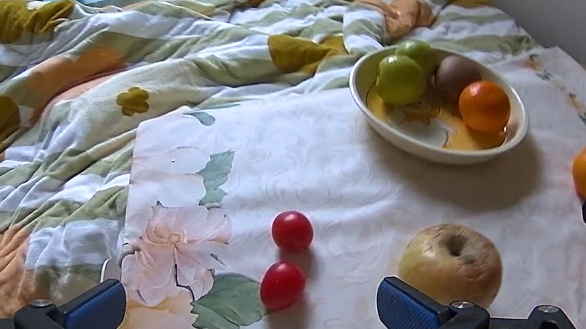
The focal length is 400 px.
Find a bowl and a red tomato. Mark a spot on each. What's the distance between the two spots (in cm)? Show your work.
Bowl: at (422, 130), depth ≈ 36.0 cm
Red tomato: at (290, 228), depth ≈ 28.2 cm
Offset across the image ≈ 16.5 cm
Depth offset = 36.0 − 28.2 = 7.8 cm
Straight-line distance = √(offset across the image² + depth offset²) = √(16.5² + 7.8²) = 18.3 cm
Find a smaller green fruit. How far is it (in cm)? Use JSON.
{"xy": [402, 82], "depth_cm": 35.8}
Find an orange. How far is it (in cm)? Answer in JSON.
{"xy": [483, 104], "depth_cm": 32.4}
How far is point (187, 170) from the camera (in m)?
0.364
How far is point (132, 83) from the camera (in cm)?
73.5
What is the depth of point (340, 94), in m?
0.421
